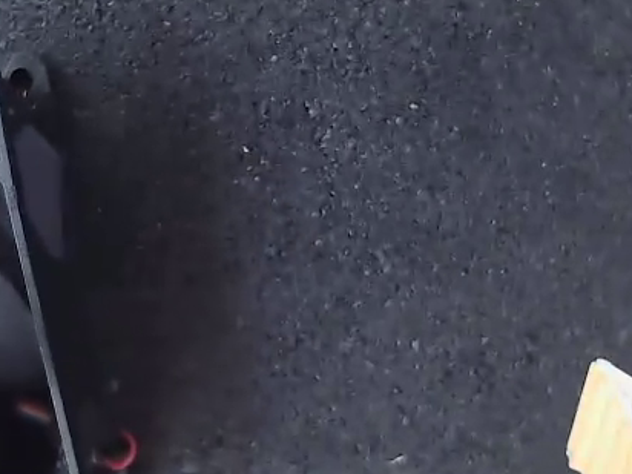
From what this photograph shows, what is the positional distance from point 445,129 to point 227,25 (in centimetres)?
4.2

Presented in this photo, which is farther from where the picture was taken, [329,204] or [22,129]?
[329,204]

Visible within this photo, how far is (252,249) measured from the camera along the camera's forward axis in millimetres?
152

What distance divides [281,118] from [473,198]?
0.037m

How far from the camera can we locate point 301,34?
14.3 cm

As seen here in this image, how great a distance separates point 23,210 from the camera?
0.118 metres

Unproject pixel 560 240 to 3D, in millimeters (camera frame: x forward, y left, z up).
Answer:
(154, -47, 0)

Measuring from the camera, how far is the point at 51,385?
0.394 feet

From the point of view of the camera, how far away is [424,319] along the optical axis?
15.7 centimetres

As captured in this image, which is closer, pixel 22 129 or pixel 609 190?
pixel 22 129

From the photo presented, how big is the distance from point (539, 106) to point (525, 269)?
3.1 centimetres

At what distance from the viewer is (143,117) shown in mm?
145

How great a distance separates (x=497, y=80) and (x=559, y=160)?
1.9 centimetres

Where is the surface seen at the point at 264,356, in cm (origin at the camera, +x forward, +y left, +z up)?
(15.7, 0.9, -2.2)

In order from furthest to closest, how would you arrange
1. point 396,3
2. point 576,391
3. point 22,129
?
point 576,391
point 396,3
point 22,129

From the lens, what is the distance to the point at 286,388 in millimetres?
159

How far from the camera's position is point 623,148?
151 mm

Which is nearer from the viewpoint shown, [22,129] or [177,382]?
[22,129]

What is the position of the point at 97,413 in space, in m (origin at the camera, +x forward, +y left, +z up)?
(0.143, 0.038, -0.031)

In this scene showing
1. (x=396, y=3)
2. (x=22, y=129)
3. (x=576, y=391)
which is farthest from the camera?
(x=576, y=391)

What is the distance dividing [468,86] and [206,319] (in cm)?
6.4

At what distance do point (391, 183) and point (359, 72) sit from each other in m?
0.021

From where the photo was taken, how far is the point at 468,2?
0.143m
